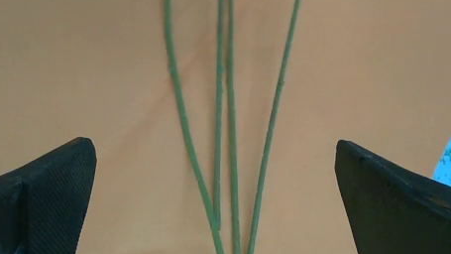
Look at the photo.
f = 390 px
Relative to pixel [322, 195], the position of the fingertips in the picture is higher.
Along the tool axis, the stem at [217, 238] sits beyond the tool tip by 3cm.
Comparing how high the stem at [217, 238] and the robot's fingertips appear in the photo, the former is lower.
